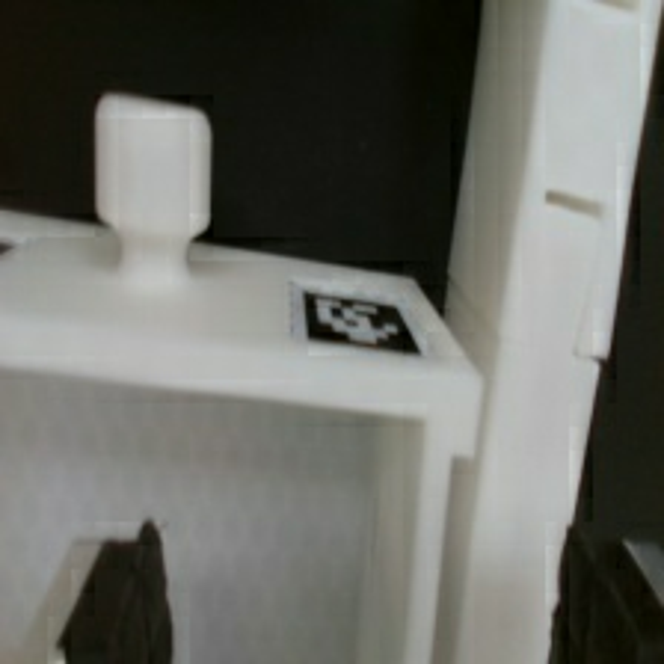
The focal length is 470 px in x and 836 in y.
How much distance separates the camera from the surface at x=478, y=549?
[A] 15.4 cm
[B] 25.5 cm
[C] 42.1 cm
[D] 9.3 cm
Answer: D
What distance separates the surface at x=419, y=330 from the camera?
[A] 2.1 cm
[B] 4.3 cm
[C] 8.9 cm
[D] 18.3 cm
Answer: C
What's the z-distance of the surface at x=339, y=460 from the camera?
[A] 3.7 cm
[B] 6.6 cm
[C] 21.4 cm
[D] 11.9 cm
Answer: D
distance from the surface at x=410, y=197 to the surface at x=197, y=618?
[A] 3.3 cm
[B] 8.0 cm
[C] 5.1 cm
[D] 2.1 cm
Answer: B
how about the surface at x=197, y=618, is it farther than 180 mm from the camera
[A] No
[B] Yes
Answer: A
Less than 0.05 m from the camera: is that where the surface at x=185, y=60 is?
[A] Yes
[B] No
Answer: B
